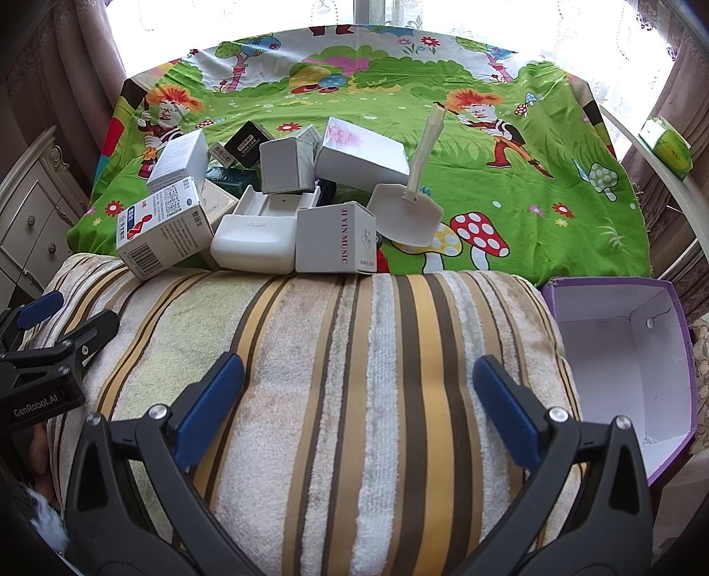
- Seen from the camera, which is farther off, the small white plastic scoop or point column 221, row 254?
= small white plastic scoop
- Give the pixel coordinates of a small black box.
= column 248, row 143
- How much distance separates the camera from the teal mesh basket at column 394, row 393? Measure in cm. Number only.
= no teal mesh basket in this image
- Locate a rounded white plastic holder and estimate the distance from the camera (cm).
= column 253, row 239, 16.4 cm
